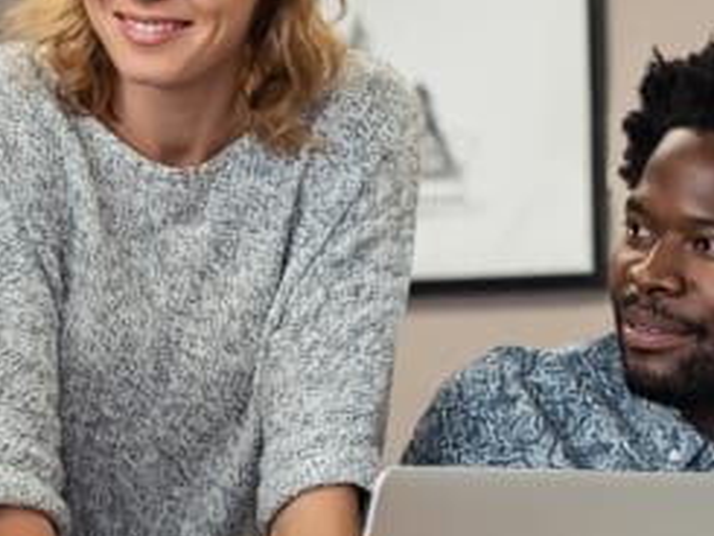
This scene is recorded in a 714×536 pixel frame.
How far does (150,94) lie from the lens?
2.37m

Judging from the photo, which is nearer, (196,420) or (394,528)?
(394,528)

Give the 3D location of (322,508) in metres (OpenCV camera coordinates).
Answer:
(-0.03, 0.18, 2.26)

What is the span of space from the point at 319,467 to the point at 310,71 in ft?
1.11

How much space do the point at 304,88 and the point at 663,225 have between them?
430mm

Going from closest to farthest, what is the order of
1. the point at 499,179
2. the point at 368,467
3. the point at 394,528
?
the point at 394,528 → the point at 368,467 → the point at 499,179

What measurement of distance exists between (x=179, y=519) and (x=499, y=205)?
3.13 meters

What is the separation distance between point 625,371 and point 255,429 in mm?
420

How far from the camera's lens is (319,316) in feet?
7.61

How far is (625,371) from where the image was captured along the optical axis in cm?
263

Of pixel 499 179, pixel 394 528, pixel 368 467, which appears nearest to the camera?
pixel 394 528

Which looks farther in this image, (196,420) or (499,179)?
(499,179)

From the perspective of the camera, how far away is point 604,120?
5.39 m

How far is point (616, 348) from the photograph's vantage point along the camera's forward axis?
2662 mm

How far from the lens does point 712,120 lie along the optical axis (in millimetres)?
2770

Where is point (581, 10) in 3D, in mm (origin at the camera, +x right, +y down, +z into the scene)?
(395, -455, 5415)

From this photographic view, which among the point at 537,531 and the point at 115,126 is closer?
the point at 537,531

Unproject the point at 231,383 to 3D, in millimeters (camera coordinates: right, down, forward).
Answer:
(-96, 88, 2341)

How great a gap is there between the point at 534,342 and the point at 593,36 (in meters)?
0.55

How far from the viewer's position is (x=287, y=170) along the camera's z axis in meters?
2.37

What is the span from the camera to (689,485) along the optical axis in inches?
77.9

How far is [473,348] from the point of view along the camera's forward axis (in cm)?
546

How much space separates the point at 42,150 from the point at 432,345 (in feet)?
10.5
